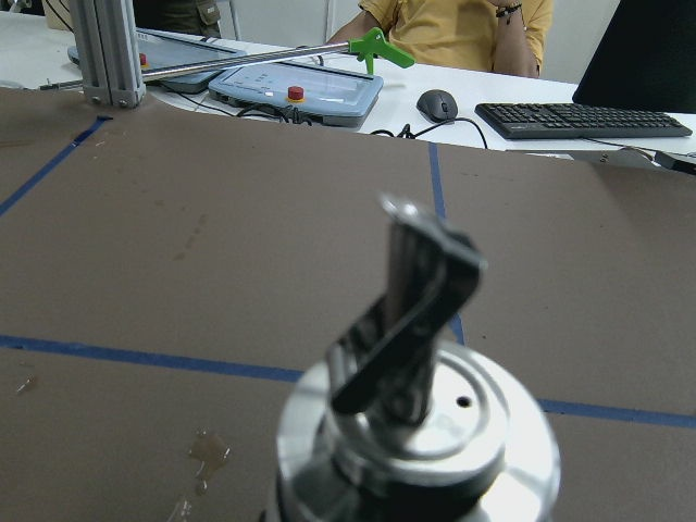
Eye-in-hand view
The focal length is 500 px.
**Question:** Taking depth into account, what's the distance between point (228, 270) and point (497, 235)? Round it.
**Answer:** Approximately 26 cm.

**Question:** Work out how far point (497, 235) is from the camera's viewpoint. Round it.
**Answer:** Its depth is about 50 cm.

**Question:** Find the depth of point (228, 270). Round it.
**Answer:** I'd say 41 cm.

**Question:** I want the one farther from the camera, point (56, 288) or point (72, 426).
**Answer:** My answer is point (56, 288).

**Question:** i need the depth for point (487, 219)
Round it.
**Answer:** 52 cm.

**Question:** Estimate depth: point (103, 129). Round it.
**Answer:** 58 cm or so.

